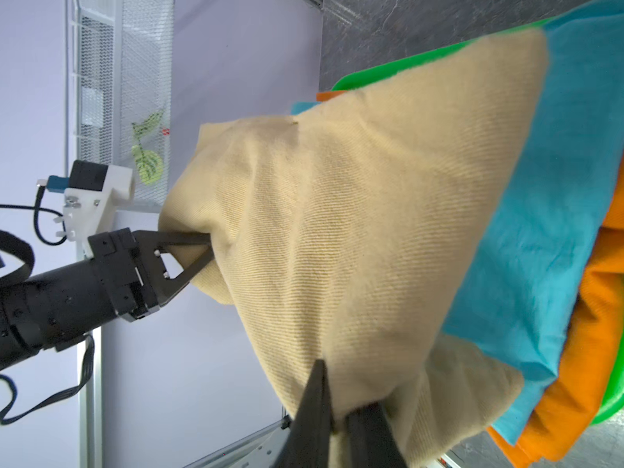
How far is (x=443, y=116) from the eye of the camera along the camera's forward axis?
77 millimetres

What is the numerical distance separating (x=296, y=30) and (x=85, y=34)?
0.372 m

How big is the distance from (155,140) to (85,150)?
10.7 centimetres

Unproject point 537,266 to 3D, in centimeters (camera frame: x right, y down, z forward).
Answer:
(14.1, 1.9, 15.3)

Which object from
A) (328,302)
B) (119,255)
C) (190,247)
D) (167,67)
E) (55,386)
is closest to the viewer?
(328,302)

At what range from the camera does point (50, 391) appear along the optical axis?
17.84 inches

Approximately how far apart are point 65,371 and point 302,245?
1.819ft

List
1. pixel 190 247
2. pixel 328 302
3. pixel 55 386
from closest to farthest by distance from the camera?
pixel 328 302 → pixel 190 247 → pixel 55 386

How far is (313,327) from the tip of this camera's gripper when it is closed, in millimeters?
19

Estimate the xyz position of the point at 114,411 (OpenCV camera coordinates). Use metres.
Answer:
(-0.355, 0.300, 0.510)

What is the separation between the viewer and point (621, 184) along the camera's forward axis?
0.423 ft

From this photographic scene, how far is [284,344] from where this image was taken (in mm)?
108

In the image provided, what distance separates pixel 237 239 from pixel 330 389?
12.1 cm

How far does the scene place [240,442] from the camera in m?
0.651

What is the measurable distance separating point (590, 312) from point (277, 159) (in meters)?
0.208

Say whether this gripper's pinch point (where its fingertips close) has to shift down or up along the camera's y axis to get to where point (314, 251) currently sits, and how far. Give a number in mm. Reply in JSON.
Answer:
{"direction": "up", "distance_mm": 43}

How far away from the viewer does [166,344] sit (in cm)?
54.1

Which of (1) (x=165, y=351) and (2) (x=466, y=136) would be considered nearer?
(2) (x=466, y=136)

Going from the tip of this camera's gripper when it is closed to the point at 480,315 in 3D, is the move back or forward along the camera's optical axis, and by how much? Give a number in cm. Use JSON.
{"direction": "forward", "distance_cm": 8.7}

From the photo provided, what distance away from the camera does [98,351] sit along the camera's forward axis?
472mm

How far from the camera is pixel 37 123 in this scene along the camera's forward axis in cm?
41.3

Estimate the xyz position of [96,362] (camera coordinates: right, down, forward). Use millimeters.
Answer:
(-358, 201, 472)

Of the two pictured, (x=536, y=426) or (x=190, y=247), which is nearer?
(x=536, y=426)

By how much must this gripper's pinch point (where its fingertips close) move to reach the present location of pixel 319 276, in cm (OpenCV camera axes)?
(-0.5, -3.3, 1.2)

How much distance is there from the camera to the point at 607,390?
0.471ft

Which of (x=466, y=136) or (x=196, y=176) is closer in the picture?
(x=466, y=136)

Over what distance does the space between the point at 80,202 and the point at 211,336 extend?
40.3cm
